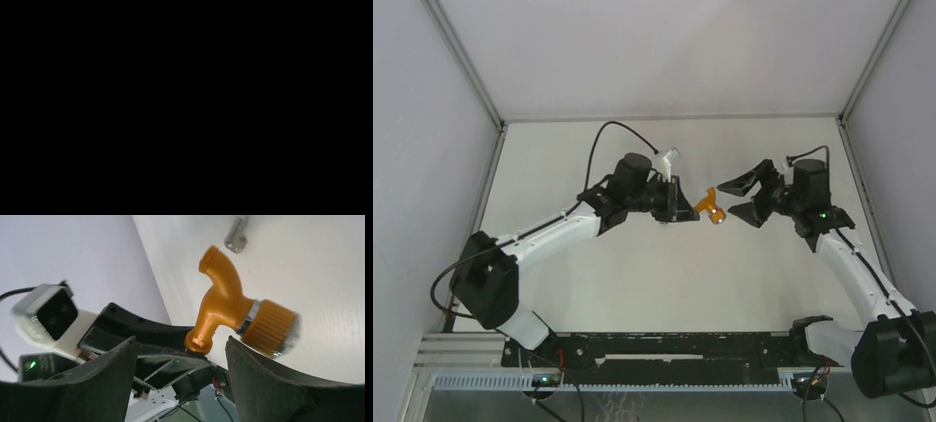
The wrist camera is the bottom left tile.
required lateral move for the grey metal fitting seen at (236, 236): right
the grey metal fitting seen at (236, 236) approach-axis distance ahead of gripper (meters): 0.19
